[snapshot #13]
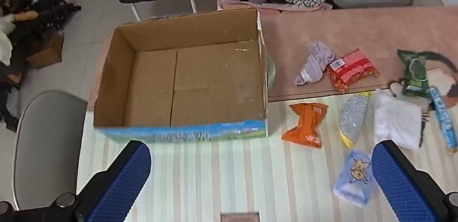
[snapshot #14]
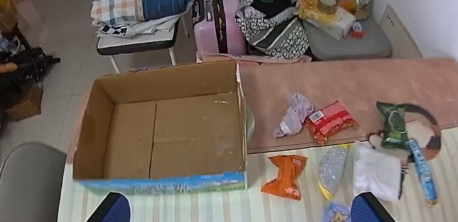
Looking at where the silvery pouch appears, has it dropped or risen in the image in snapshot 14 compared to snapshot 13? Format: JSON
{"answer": "dropped"}
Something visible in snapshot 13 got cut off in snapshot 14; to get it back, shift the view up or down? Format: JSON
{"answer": "down"}
